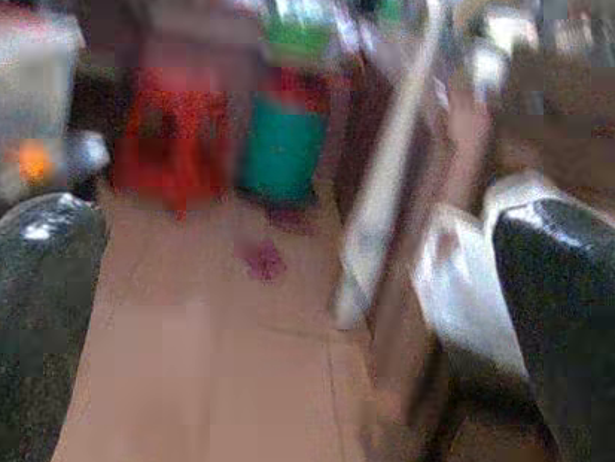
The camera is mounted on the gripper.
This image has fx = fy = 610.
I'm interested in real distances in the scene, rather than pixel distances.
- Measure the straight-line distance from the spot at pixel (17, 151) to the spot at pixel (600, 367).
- 1.011 meters
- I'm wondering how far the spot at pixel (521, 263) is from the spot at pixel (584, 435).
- 0.026 meters
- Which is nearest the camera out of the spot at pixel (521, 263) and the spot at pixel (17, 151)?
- the spot at pixel (521, 263)
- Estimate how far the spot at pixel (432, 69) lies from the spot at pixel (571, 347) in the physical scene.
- 1.296 meters
